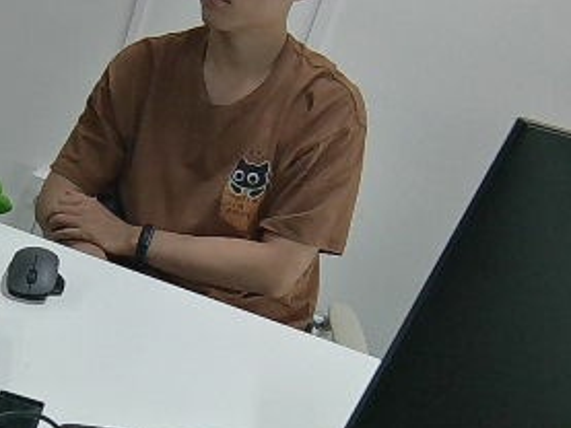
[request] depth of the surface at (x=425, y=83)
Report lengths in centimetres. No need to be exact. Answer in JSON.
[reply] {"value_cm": 244}
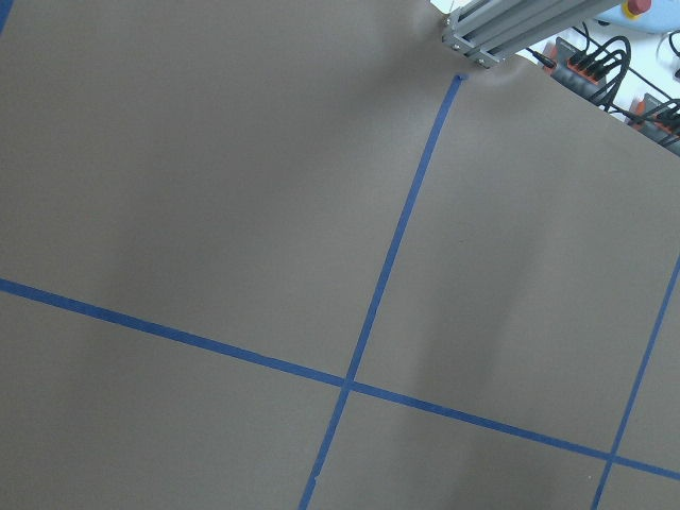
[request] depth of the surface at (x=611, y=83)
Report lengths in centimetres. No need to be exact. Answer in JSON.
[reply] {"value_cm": 66}
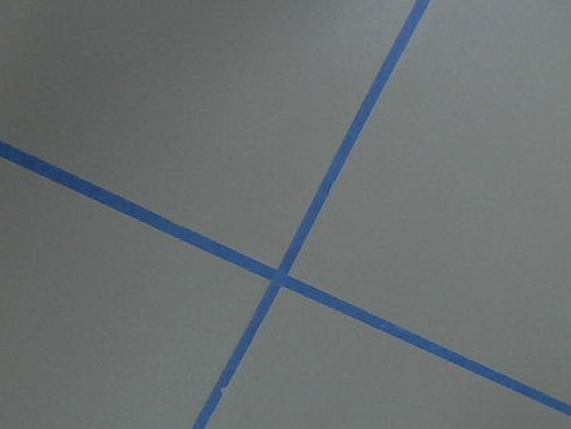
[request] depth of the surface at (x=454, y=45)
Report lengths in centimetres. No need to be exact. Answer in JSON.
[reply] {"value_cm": 51}
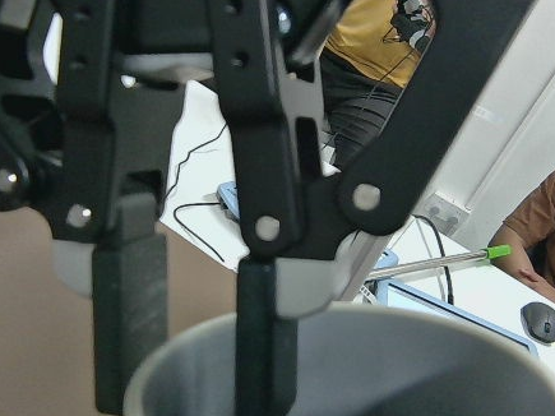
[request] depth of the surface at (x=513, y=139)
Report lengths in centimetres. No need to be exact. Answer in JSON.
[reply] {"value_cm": 236}
